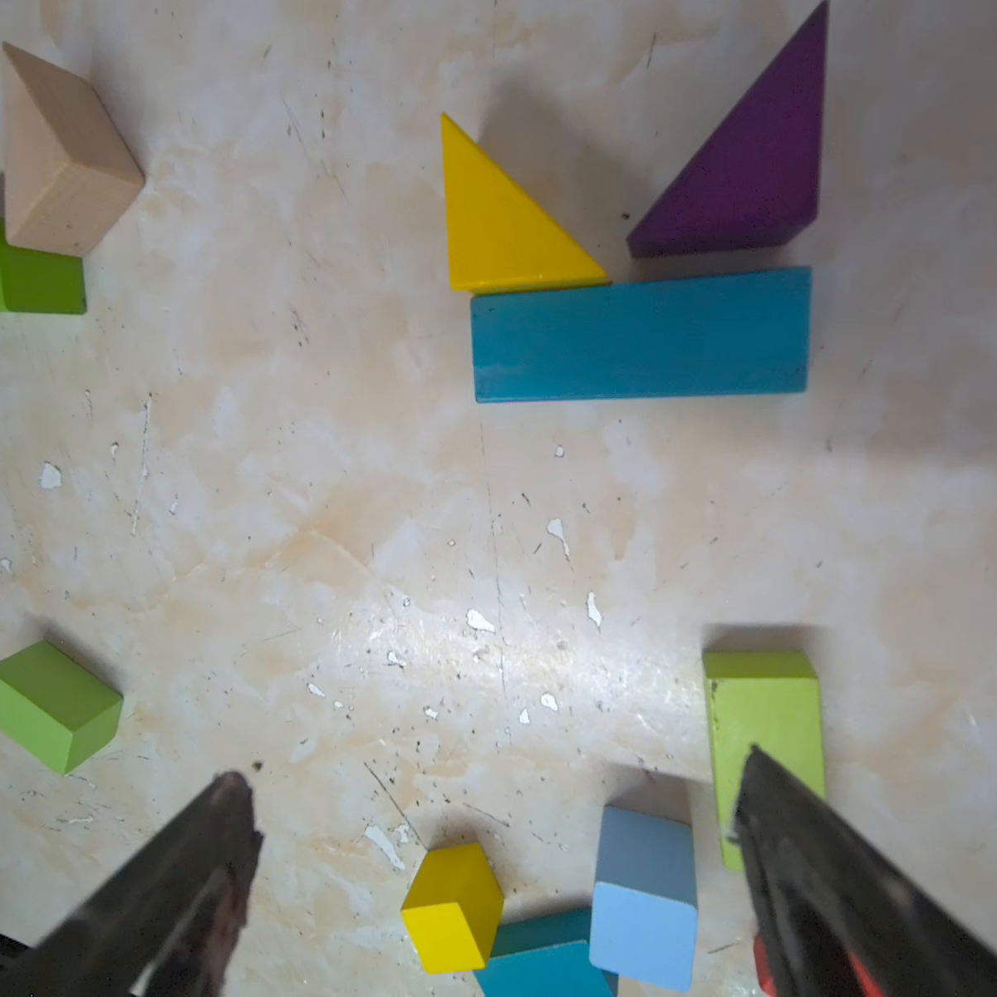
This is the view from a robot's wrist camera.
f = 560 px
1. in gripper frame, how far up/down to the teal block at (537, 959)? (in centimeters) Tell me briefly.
It's 14.5 centimeters down.
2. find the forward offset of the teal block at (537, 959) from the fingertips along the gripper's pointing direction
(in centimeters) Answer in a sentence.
The fingertips would draw even with the teal block at (537, 959) after a forward move of 4.6 centimeters.
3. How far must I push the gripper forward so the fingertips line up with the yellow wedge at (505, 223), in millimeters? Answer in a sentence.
Projected onto the approach axis, the distance from the fingertips to the yellow wedge at (505, 223) comes to 95 millimeters.
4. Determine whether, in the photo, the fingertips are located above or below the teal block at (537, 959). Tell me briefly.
The fingertips appear above the teal block at (537, 959) in the photo.
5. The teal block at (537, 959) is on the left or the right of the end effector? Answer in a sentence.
Relative to my fingers, the teal block at (537, 959) is on my right.
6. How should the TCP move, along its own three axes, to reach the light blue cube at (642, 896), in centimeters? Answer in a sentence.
Go 4.1 centimeters to the right, 8.9 centimeters down and 3.6 centimeters forward.
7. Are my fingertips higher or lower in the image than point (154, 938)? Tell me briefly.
In the image, the fingertips appear higher than point (154, 938).
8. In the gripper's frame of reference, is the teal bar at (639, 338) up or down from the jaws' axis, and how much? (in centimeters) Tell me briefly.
Go 5.3 centimeters up.
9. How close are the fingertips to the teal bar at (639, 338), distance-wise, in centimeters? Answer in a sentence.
Right now, the teal bar at (639, 338) is 11.2 centimeters from the gripper tips.
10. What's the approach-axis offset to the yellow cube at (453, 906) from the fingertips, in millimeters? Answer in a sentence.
Moving straight along its axis, the tool tip reaches the level of the yellow cube at (453, 906) after 49 millimeters.
